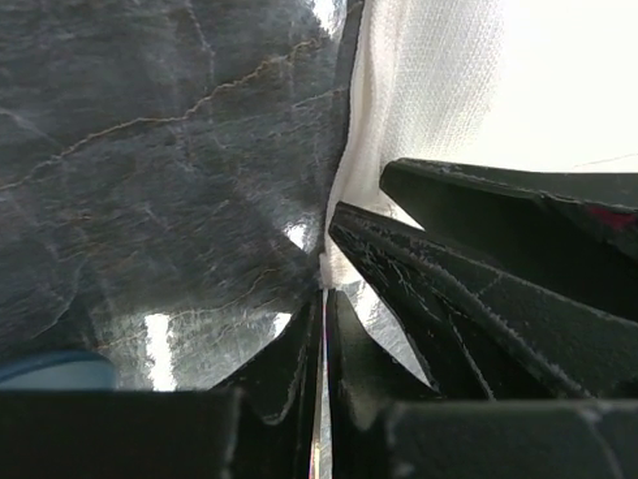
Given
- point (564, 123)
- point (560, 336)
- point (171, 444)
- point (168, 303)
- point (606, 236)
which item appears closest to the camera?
point (171, 444)

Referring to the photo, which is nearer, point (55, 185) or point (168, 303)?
point (55, 185)

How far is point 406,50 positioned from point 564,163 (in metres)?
0.104

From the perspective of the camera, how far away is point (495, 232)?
11.6 centimetres

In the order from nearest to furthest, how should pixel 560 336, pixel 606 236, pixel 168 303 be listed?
1. pixel 560 336
2. pixel 606 236
3. pixel 168 303

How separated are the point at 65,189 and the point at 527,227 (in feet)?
0.299

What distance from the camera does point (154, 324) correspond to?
12.1cm

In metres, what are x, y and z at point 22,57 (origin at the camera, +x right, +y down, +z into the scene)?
(-0.044, -0.027, 0.076)

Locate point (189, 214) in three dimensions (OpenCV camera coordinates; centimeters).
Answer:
(-2.7, -0.5, 10.9)

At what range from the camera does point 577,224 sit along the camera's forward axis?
0.318ft

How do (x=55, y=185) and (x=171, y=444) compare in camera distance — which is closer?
(x=171, y=444)

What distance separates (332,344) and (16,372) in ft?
0.190

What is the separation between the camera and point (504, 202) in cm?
10.7

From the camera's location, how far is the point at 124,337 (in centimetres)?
11.8

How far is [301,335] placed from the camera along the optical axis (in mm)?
108

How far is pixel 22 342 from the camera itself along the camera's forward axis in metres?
0.103

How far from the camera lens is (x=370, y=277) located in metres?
0.116

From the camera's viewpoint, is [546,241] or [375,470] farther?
[546,241]

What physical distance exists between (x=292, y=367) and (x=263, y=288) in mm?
48

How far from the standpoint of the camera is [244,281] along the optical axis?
0.427 ft

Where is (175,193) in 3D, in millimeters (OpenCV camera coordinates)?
(-29, -9, 104)

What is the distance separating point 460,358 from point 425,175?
1.81 inches
